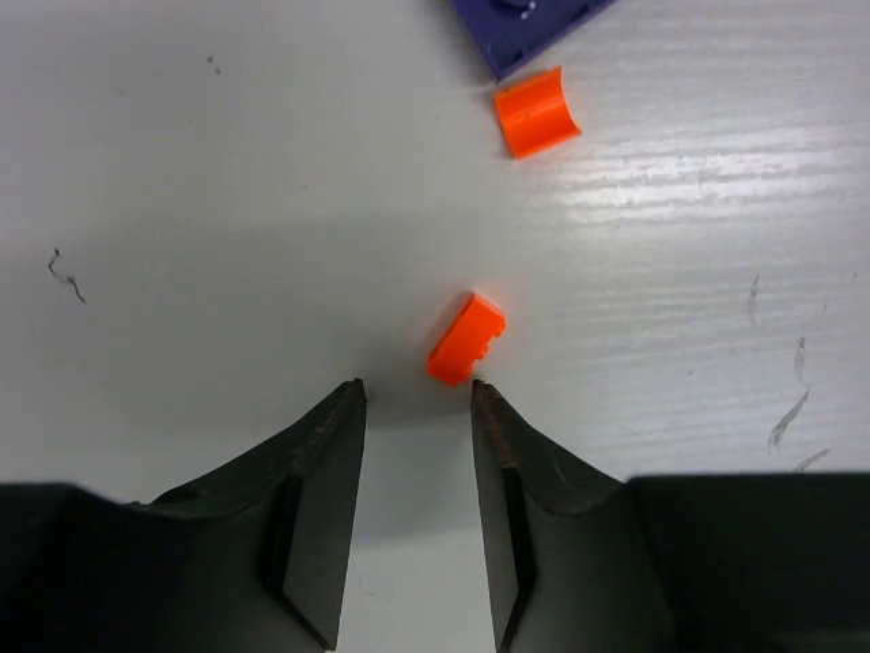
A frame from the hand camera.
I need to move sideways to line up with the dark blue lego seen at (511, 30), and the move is two centimetres to the right.
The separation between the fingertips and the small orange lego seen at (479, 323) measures three centimetres.
